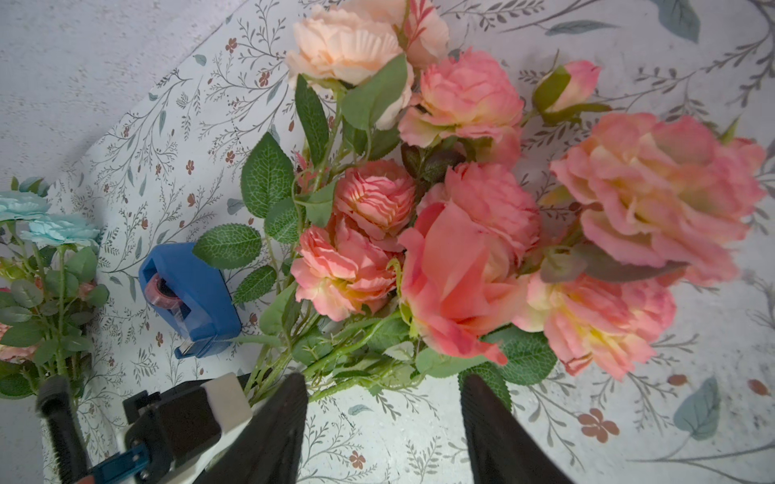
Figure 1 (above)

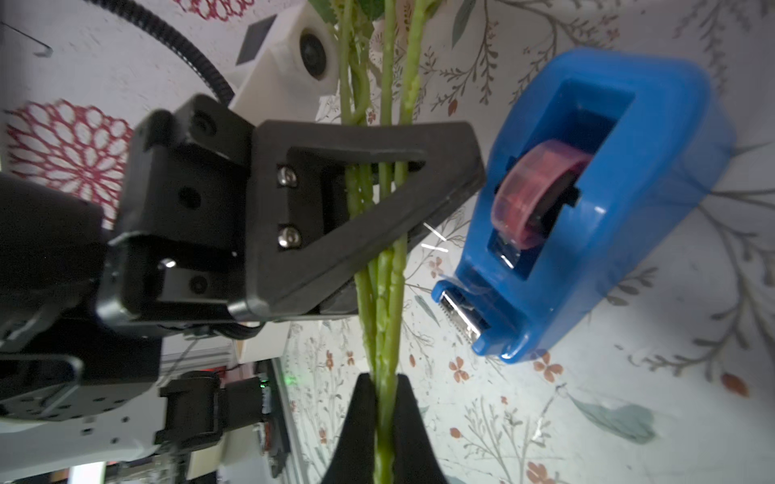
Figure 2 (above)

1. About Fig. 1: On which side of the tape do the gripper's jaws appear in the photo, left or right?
Right.
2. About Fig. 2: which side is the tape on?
Right.
